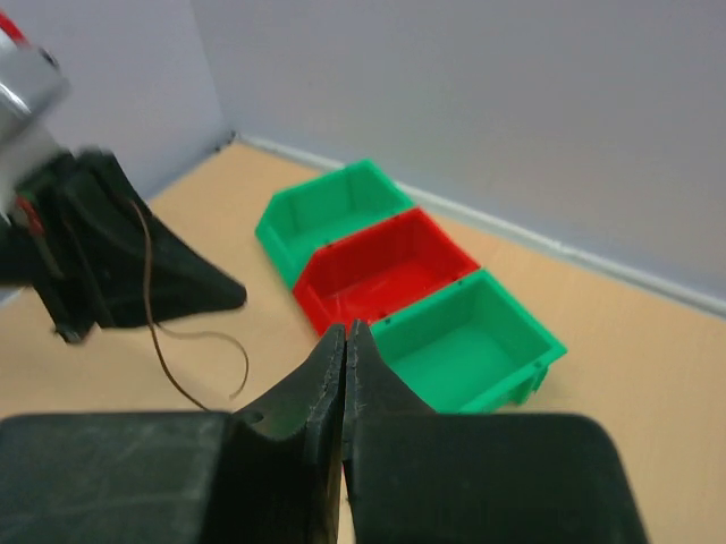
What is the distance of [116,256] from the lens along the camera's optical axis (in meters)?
0.255

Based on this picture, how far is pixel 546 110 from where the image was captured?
49.9cm

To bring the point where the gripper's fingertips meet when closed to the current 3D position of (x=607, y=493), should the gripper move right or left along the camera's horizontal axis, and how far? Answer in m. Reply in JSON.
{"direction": "right", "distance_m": 0.022}

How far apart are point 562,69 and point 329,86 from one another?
326 millimetres

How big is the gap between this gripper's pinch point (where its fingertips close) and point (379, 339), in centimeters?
29.1

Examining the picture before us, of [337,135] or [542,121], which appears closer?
[542,121]

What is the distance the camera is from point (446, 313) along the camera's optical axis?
1.559 ft

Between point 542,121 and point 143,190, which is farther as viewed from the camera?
point 143,190

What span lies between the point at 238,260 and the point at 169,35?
0.371 metres

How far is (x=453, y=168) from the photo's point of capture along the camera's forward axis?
629 millimetres

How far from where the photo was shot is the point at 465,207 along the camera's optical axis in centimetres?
66.1

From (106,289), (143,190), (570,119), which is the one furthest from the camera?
(143,190)

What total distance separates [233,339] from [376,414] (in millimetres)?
482

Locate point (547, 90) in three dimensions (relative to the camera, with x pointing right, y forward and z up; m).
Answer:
(0.198, 0.483, 0.201)

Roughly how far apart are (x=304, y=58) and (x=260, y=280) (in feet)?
1.071

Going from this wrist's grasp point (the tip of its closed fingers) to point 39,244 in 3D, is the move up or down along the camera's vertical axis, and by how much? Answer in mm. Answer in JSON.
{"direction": "up", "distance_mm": 36}

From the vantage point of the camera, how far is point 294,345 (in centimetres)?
51.8

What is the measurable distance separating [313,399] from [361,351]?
3.1 centimetres

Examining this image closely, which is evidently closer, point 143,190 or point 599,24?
point 599,24

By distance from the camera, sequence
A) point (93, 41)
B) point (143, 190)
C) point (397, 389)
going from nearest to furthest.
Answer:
point (397, 389) → point (93, 41) → point (143, 190)

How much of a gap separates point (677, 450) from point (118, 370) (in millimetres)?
587

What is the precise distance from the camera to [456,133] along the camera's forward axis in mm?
586

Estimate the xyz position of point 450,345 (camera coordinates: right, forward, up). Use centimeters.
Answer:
(9.6, 50.3, -7.9)

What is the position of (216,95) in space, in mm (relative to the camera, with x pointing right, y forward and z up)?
(-266, 797, 321)

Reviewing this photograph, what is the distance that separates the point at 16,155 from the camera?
8.76 inches

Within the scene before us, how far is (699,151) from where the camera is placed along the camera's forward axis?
1.448ft

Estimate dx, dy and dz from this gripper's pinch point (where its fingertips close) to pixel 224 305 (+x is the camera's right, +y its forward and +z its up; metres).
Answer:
(-0.089, 0.149, -0.001)
